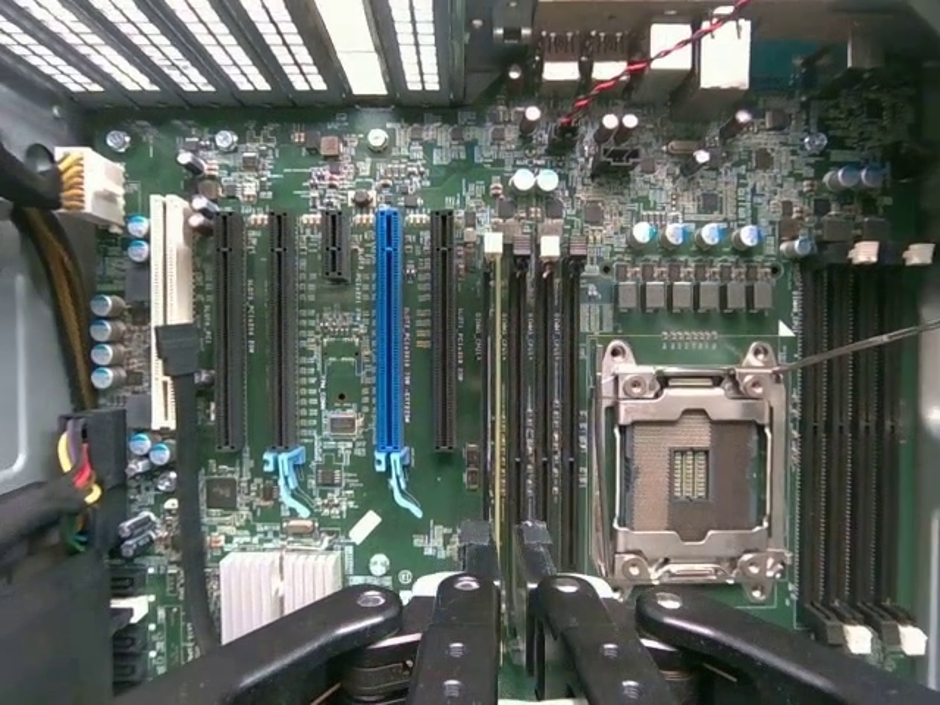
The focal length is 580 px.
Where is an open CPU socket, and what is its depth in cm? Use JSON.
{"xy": [689, 464], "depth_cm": 22.5}
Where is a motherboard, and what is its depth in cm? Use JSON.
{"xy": [340, 485], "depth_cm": 22.6}
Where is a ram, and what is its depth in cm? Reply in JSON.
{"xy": [505, 397], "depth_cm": 22.4}
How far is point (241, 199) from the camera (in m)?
0.225
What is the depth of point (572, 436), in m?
0.225
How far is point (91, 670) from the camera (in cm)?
19.2
